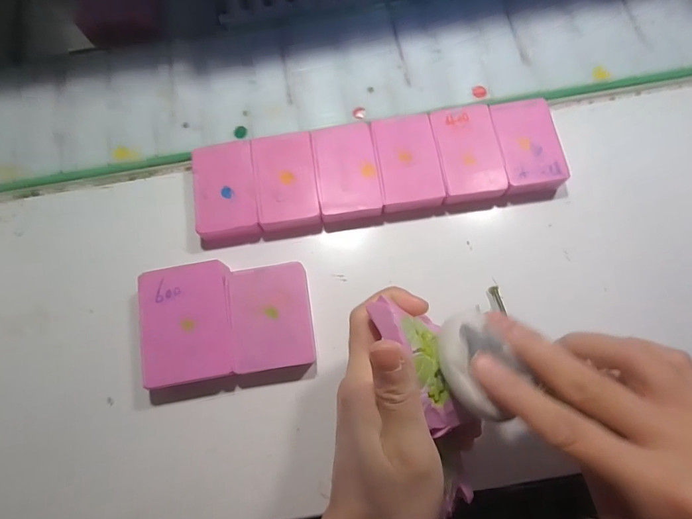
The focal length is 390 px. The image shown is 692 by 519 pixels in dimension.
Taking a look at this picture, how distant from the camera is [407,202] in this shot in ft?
0.930

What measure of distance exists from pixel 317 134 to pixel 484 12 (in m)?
0.182

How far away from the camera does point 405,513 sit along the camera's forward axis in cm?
16.5

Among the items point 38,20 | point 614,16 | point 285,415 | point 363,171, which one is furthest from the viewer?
point 38,20

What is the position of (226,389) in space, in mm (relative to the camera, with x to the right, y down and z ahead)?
(-81, 88, 266)

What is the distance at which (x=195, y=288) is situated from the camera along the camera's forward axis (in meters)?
0.267

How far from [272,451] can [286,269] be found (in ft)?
0.389

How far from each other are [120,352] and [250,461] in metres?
0.118

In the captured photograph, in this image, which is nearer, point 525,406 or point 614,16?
point 525,406

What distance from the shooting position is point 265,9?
353 millimetres

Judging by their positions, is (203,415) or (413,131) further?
(413,131)

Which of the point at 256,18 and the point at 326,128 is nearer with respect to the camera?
the point at 326,128

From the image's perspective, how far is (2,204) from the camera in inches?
12.27

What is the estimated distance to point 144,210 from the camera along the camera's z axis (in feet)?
1.002

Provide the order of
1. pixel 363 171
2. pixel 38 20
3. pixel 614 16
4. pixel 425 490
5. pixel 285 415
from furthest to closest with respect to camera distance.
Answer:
1. pixel 38 20
2. pixel 614 16
3. pixel 363 171
4. pixel 285 415
5. pixel 425 490

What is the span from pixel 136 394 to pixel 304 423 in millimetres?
117

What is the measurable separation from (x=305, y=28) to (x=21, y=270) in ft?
0.972

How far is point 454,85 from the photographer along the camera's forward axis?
0.315m

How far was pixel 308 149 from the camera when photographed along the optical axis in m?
0.293

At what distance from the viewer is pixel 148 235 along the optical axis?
298mm

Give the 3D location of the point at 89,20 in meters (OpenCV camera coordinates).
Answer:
(-0.222, -0.207, 0.341)

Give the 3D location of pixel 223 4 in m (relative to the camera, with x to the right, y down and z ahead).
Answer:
(-0.110, -0.230, 0.356)

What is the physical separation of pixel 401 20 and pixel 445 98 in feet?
0.271
